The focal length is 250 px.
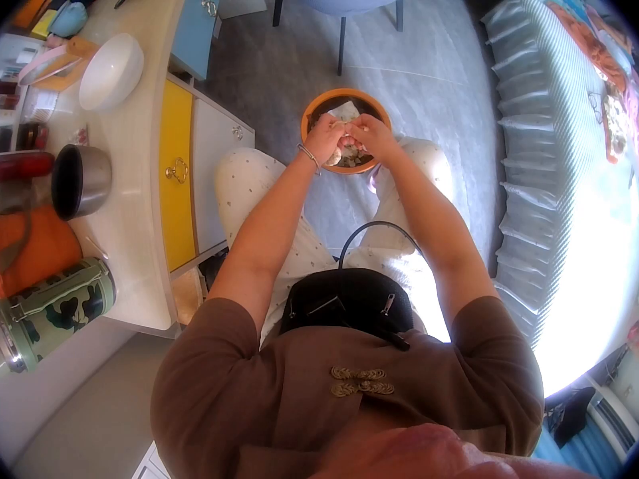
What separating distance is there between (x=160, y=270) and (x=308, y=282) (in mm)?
242

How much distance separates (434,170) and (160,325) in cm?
54.5

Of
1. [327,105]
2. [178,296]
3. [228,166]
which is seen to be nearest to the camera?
[228,166]

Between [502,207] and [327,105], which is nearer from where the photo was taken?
[327,105]

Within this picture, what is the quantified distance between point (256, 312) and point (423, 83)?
1.119 m

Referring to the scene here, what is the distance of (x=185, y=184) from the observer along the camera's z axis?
0.409 m

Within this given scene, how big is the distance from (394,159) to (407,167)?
0.029 metres

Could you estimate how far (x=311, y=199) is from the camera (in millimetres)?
1026

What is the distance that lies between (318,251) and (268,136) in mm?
663

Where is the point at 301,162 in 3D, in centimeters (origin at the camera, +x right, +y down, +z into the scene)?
(-3.1, -13.5, 41.2)

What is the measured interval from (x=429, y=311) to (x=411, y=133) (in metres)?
0.773

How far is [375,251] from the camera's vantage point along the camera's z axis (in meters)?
0.459

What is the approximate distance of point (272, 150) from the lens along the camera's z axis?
94.4cm

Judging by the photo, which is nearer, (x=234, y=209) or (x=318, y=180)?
(x=234, y=209)

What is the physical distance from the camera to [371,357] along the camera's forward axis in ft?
0.761

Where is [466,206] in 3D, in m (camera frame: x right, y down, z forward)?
(0.662, -0.153, 0.962)

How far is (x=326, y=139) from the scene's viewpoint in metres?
0.418

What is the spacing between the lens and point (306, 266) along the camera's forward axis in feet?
1.536

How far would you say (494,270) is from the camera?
0.988m

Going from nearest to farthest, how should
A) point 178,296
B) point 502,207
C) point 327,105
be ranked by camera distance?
1. point 178,296
2. point 327,105
3. point 502,207

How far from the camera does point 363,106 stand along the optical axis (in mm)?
689

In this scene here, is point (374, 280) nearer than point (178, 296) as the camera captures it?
Yes

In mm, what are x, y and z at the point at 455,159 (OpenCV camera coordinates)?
(604, -360, 934)
